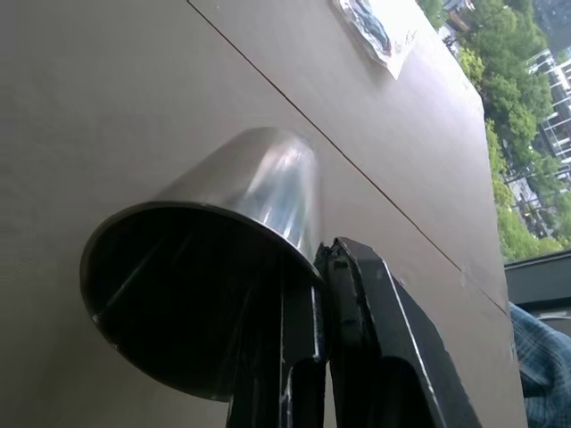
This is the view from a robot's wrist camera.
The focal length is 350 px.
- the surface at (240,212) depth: 67 millimeters.
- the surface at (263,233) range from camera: 69 millimeters.
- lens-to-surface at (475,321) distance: 352 millimeters.
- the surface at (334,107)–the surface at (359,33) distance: 138 millimeters.
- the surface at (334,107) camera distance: 301 millimeters.
